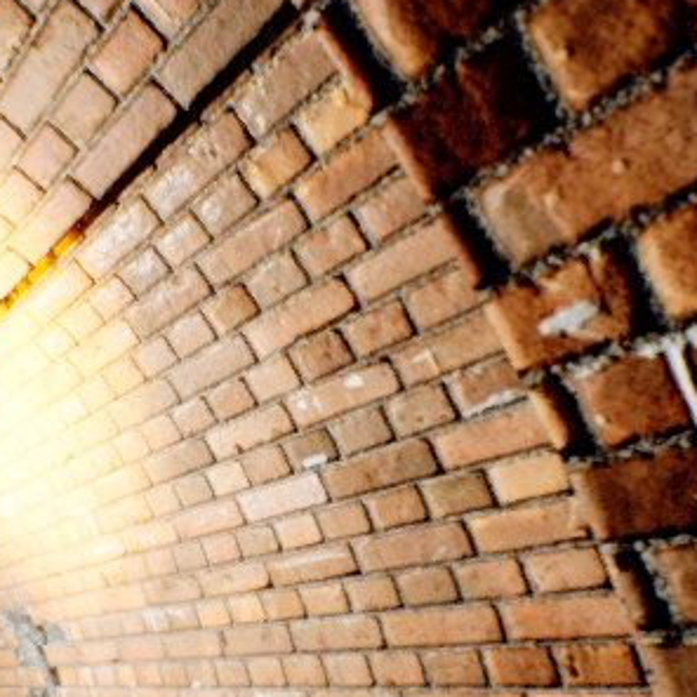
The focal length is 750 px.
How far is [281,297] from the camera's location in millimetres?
1644

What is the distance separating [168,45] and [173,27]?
33 millimetres

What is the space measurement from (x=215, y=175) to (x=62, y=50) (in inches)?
14.3

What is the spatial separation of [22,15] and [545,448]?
1183 millimetres

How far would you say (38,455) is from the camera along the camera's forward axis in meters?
2.42

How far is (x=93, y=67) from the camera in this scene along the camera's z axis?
1.35 meters

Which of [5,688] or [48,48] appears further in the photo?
[5,688]

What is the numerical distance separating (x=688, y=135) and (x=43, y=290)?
173 cm

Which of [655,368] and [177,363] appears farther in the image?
[177,363]

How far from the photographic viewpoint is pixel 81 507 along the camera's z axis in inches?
94.7

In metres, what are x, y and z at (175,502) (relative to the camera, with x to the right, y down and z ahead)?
(-0.51, 0.45, 2.10)

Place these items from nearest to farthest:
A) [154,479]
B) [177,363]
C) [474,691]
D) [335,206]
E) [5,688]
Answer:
[335,206], [474,691], [177,363], [154,479], [5,688]

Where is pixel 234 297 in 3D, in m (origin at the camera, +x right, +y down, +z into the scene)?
(-0.26, -0.10, 1.70)

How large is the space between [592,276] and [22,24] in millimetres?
1132

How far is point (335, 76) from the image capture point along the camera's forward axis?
4.50 ft

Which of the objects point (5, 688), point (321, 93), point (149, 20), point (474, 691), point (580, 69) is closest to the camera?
point (580, 69)

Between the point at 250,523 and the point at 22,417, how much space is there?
0.95 meters

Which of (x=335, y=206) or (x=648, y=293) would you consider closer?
(x=648, y=293)

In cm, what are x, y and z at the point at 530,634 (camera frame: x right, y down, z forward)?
(35, 57, 152)

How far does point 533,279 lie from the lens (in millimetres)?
645

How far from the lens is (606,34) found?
56cm

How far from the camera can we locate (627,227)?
23.6 inches

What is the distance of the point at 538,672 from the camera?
1.51 meters
